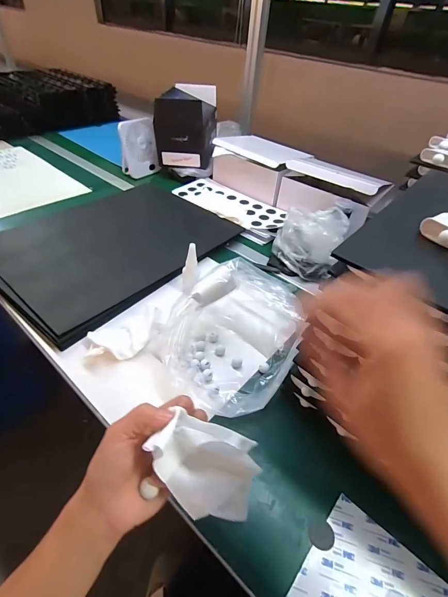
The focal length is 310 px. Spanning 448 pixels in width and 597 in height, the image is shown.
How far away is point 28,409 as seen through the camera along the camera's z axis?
1.23m

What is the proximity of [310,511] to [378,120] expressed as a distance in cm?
151.8

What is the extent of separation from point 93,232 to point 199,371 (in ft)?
1.62

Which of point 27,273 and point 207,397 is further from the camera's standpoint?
point 27,273

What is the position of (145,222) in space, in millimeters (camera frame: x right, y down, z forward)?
(-215, -206, 836)

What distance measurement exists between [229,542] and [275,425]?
14.4 centimetres

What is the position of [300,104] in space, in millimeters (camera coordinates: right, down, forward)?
(377, -957, 1509)

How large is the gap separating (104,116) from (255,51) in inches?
31.21

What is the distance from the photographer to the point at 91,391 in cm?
45.2

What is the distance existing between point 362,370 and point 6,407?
1419 millimetres

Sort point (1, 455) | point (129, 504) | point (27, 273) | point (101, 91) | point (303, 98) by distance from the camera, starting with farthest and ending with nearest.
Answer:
point (303, 98)
point (101, 91)
point (1, 455)
point (27, 273)
point (129, 504)

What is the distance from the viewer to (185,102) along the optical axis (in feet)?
2.81

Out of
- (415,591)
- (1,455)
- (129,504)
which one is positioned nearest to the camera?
(129,504)

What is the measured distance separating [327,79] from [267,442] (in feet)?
5.22

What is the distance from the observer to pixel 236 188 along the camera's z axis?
100.3 centimetres

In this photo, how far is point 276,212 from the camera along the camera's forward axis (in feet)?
2.83

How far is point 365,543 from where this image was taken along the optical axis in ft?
1.13

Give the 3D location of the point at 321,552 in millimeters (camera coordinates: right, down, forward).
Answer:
(107, 277, 334)

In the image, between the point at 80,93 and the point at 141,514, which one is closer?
the point at 141,514

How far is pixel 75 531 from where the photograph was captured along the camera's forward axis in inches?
10.26

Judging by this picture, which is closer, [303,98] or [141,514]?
[141,514]

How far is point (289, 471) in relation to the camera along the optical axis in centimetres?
39.8

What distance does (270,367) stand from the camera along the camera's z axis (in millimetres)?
493
